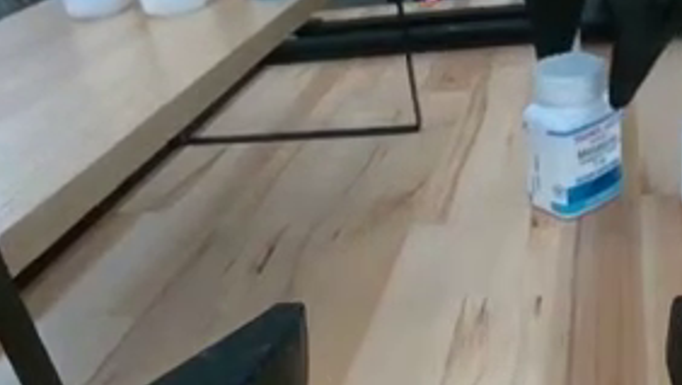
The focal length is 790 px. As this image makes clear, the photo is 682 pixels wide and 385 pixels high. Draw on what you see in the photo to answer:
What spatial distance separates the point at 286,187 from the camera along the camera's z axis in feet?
1.80

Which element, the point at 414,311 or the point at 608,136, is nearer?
the point at 414,311

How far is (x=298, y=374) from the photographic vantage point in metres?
0.10

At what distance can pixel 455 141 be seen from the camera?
560 millimetres

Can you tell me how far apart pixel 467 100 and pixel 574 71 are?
20.9 centimetres

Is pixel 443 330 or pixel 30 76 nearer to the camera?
pixel 30 76

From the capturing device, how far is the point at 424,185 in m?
0.51

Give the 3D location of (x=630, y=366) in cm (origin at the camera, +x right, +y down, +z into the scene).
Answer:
(12.3, 7.4, 32.3)

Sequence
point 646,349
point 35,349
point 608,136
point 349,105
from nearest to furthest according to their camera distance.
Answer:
point 35,349
point 646,349
point 608,136
point 349,105

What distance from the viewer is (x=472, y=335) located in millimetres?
364

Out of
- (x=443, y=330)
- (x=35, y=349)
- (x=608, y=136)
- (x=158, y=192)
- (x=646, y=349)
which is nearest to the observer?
(x=35, y=349)

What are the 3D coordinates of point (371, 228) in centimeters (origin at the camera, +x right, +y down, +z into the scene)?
(1.9, 2.2, 47.3)

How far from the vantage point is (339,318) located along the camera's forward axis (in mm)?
398

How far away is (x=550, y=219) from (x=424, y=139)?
0.16 meters

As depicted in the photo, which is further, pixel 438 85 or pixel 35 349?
pixel 438 85

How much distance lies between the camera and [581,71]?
1.356 feet

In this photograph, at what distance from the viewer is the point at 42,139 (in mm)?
269

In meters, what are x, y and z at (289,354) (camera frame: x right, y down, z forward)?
(-0.006, 0.019, 0.093)

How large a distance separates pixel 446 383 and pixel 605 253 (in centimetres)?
12.2

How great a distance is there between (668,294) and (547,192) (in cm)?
10.1

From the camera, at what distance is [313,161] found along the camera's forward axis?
578 millimetres

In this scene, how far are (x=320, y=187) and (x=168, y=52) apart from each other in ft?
0.70

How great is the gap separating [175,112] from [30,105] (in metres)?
0.06
